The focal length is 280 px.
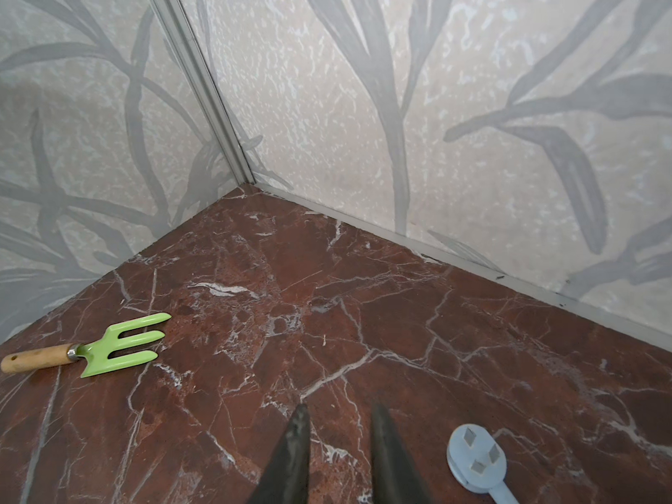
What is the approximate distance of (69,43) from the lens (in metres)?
0.400

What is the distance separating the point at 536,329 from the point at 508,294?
0.042 metres

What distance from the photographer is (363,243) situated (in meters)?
0.393

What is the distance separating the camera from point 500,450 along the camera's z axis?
194 mm

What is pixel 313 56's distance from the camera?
346 millimetres

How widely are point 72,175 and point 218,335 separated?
0.356 m

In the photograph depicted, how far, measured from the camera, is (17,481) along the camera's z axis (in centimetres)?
26.8

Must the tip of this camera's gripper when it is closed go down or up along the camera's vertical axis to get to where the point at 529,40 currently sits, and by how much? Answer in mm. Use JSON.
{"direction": "up", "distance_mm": 198}

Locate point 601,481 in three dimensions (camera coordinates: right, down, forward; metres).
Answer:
(0.176, 0.142, 0.185)

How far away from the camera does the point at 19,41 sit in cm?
36.9

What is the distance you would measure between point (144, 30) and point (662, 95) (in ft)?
2.047

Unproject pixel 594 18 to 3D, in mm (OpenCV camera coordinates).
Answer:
(168, -142, 183)

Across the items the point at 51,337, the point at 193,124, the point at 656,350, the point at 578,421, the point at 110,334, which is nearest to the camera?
the point at 578,421

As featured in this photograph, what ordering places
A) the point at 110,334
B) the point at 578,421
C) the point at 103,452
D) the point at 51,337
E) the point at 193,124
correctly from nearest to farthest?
the point at 578,421 → the point at 103,452 → the point at 110,334 → the point at 51,337 → the point at 193,124

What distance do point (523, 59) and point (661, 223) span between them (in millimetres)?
160

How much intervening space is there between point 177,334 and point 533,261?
1.383ft

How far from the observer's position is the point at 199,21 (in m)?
0.444

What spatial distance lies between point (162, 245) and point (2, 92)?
0.259 m

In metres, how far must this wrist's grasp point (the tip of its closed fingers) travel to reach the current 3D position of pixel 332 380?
0.186

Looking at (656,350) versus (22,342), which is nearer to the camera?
(656,350)

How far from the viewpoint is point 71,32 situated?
0.398 m

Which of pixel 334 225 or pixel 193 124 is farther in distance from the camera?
pixel 193 124

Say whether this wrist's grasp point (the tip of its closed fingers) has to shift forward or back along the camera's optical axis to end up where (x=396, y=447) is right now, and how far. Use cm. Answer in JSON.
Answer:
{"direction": "back", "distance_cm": 2.3}

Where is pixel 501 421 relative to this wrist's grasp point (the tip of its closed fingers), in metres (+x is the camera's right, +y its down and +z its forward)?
(0.128, 0.072, 0.125)

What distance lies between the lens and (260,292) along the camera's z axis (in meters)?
0.373

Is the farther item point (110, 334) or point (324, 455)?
point (110, 334)

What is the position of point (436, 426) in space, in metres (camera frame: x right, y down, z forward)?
(0.081, 0.131, 0.226)
